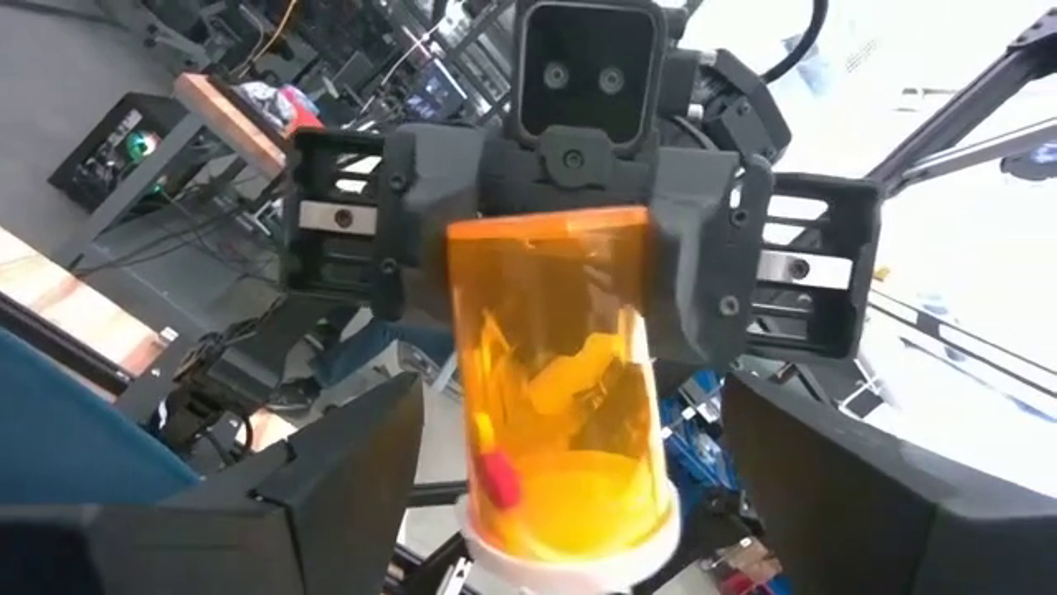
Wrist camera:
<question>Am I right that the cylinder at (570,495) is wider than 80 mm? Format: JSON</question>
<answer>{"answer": false}</answer>
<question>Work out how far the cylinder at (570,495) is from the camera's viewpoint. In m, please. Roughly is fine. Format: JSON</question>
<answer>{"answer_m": 0.10}</answer>
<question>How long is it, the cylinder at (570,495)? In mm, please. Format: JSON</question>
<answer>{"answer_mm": 62}</answer>
